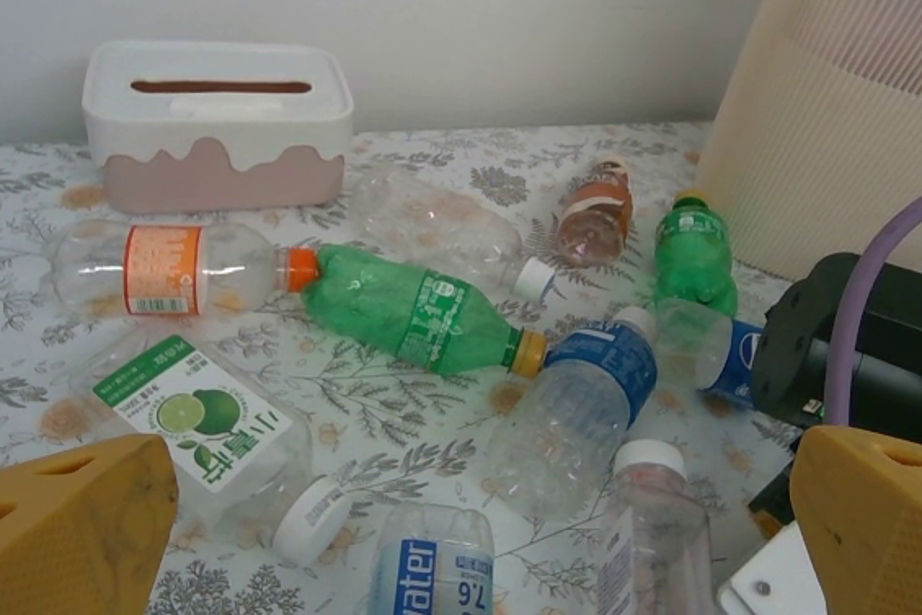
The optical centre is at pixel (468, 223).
Query: Report the 3D vector pointing from the gripper's fingertips to the green bottle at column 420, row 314. Axes: x right, y down, z forward. Units: millimetres.
Result: [-33, 21, 308]
Query: Locate the lime label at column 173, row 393 relative to the gripper fingertips. Express the answer as x, y, z in millimetres on the camera axes x right, y down, z forward.
Result: [-159, 55, 245]
